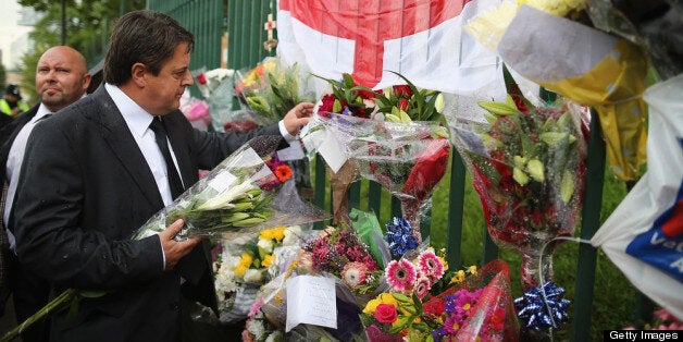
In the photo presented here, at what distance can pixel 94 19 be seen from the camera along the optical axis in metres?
15.0

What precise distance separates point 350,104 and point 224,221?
0.76 metres

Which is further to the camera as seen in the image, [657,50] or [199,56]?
[199,56]

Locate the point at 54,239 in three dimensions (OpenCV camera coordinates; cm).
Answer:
(-104, 25, 244)

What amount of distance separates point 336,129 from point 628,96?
1.23 meters

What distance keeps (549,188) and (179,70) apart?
5.37 feet

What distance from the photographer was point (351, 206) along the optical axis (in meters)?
3.37

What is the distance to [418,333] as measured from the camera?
81.5 inches

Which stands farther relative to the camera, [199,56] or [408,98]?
[199,56]

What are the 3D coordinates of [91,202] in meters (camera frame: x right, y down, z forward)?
(-0.95, 0.12, 2.56)

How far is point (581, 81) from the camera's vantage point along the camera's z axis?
1.72 metres

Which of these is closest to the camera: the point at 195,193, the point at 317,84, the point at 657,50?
the point at 657,50

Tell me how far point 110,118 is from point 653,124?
77.4 inches

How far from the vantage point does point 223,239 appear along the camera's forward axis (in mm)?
2693

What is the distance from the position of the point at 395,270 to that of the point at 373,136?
1.79 ft

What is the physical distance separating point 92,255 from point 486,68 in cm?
165

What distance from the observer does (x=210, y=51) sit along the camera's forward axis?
6371 mm

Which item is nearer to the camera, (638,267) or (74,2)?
(638,267)

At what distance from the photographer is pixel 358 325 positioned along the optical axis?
8.42 feet

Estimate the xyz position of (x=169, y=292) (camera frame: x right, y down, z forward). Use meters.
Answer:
(-0.70, 0.49, 2.72)

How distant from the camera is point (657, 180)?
152 cm

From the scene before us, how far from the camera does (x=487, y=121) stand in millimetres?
2059

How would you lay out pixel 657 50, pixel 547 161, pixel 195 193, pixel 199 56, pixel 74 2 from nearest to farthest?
pixel 657 50, pixel 547 161, pixel 195 193, pixel 199 56, pixel 74 2
